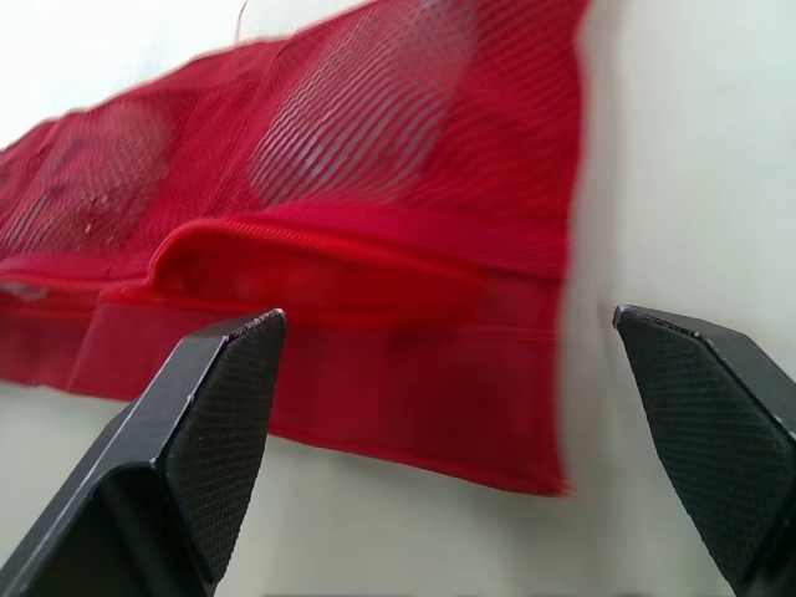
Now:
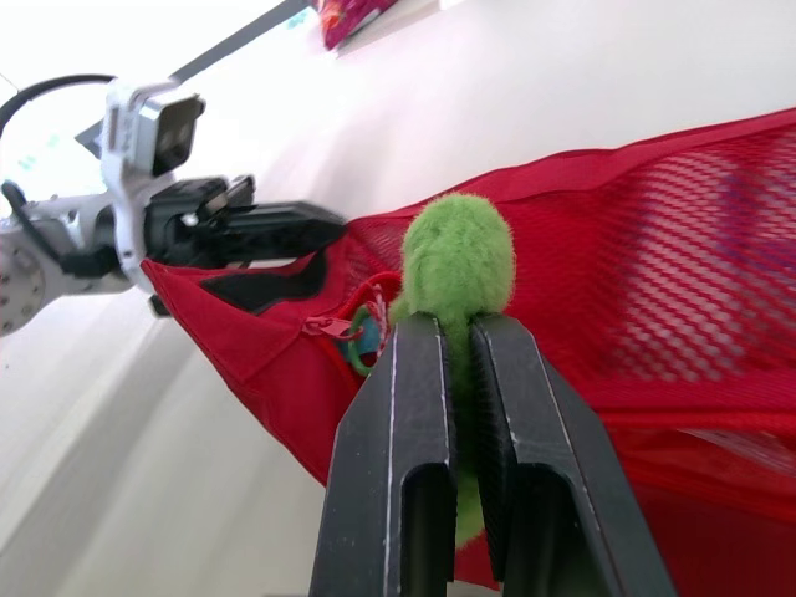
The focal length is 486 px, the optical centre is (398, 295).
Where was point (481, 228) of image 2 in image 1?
moved
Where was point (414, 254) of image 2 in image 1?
moved
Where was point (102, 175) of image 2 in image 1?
out of view
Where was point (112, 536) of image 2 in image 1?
out of view
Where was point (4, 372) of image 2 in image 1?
out of view
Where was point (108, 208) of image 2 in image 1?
out of view
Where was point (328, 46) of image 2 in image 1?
out of view
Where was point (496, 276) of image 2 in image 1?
moved
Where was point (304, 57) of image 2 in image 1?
out of view
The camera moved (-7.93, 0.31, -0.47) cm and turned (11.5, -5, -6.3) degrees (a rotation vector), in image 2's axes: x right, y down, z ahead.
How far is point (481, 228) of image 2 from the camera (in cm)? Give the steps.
In image 1: it moved, so can't triangulate
Depth by eye ≈ 9.5 cm
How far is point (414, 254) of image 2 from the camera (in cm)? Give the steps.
In image 1: it moved, so can't triangulate
Depth by eye ≈ 9.8 cm
